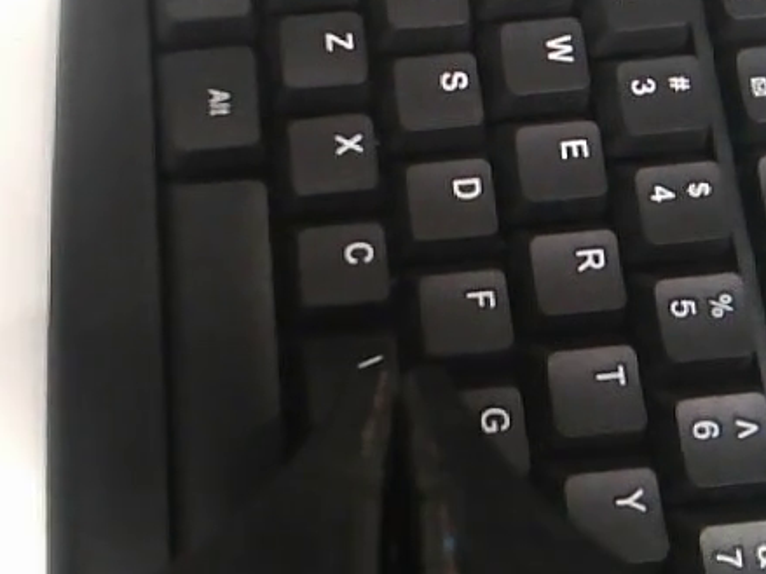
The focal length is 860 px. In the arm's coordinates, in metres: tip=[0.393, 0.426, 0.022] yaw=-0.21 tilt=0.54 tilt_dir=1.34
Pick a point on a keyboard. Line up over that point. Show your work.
Keyboard: at (520, 121)
Spot straight below the gripper: (393, 468)
Offset right in the image ≈ 0.020 m
Offset up in the image ≈ 0.058 m
Image right, in the arm's axes = (cos(yaw), sin(yaw)) = (cos(-0.21), sin(-0.21)) = (0.978, -0.208)
Image up, in the arm's axes = (-sin(yaw), cos(yaw)) = (0.208, 0.978)
Move = offset right * image right + offset up * image up = 0.020 * (0.978, -0.208) + 0.058 * (0.208, 0.978) = (0.032, 0.053) m
New position = tip + move = (0.393, 0.426) + (0.032, 0.053) = (0.425, 0.479) m
Distance to move = sqrt(0.032^2 + 0.053^2) = 0.062 m
Lined up already (within 0.02 m)? 0.062 >= 0.02, so no
